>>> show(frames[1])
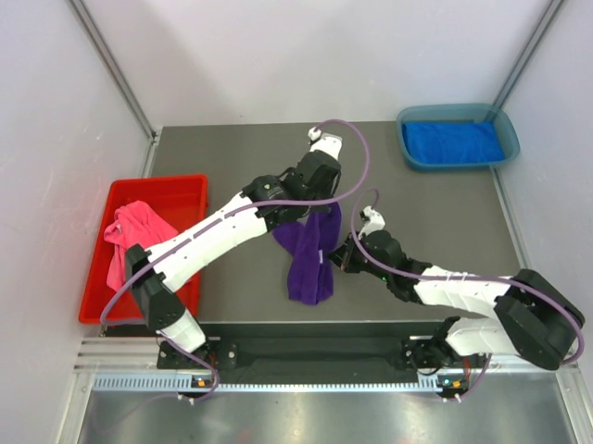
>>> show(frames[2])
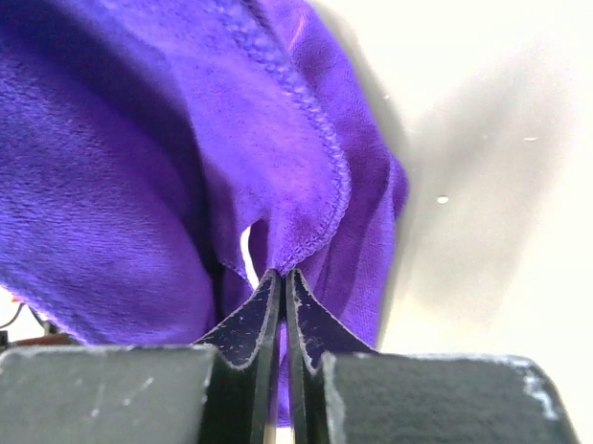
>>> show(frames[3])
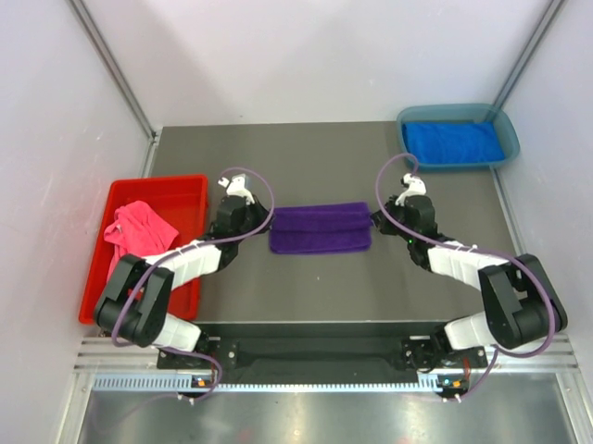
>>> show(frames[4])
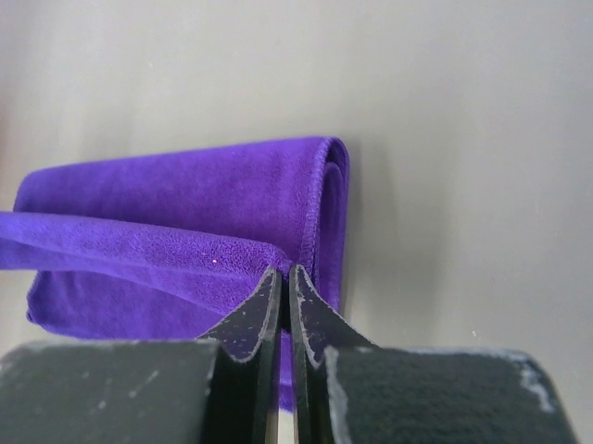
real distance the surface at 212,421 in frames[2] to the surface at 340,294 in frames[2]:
171 mm.
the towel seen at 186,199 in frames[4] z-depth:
227 mm.
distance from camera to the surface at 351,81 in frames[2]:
206 mm.
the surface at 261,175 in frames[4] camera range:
204 mm.
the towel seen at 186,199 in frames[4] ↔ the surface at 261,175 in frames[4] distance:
56 mm.
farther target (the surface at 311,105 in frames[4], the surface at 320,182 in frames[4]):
The surface at 311,105 in frames[4].
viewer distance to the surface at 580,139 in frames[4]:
166 mm.
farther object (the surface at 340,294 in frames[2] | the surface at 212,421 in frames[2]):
The surface at 340,294 in frames[2].
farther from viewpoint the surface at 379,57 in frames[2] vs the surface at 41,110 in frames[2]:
The surface at 379,57 in frames[2].
